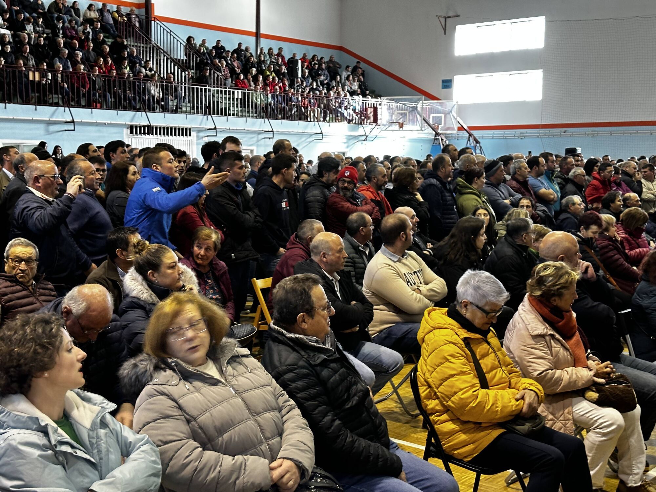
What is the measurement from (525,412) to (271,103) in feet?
51.1

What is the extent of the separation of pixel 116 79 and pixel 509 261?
38.2ft

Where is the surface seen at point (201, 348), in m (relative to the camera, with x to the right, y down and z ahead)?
(-0.47, 0.38, 2.49)

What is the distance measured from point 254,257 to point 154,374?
3193mm

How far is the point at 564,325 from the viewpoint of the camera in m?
3.48

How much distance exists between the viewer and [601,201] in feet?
25.5

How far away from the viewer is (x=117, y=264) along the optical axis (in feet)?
12.5

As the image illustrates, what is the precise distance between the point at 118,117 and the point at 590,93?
46.3ft

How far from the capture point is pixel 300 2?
24250mm

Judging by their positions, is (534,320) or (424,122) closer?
(534,320)

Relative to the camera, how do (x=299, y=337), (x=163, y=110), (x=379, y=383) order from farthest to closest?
(x=163, y=110)
(x=379, y=383)
(x=299, y=337)

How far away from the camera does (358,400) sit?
2801 millimetres

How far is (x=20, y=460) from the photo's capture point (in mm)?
1864

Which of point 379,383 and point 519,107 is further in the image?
point 519,107

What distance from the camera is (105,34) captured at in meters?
16.8

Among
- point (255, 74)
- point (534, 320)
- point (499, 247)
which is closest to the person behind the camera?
point (534, 320)

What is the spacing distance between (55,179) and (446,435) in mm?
3088

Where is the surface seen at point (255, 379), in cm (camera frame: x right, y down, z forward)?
(-28, 51, 258)

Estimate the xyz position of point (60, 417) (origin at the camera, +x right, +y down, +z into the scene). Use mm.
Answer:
(-821, 525, 2068)

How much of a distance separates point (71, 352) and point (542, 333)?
2308mm

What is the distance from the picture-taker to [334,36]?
84.8ft

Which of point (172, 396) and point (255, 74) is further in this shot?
point (255, 74)

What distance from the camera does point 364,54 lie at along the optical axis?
25609mm
